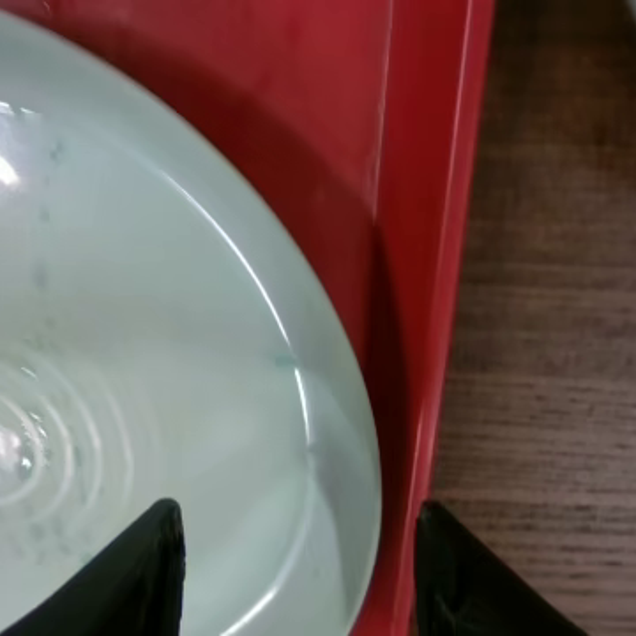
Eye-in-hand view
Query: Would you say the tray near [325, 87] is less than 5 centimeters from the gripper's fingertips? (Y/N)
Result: N.
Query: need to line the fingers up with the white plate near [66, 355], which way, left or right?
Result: Left.
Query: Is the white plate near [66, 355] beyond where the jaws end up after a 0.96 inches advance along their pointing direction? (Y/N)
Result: Y.
